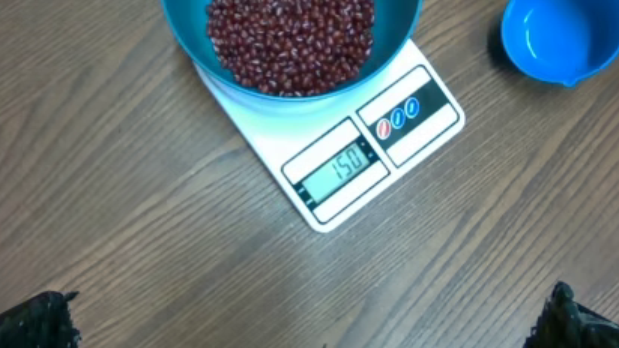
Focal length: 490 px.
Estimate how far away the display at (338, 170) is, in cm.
37.5
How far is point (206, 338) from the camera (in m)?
0.36
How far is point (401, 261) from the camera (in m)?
0.38
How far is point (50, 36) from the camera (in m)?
0.39
